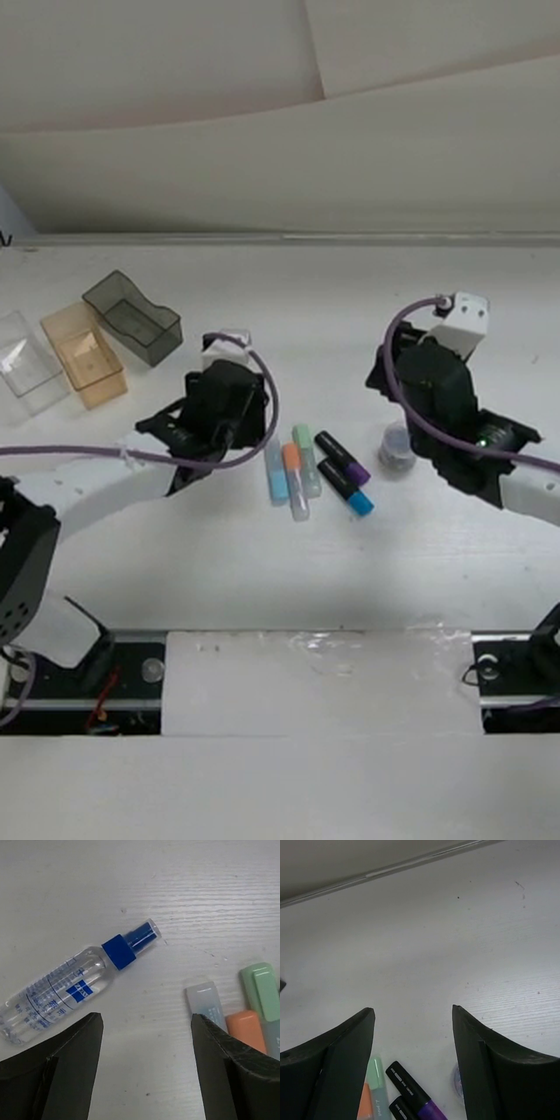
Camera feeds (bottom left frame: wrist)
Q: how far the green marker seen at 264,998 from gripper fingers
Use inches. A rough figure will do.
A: ~4 in
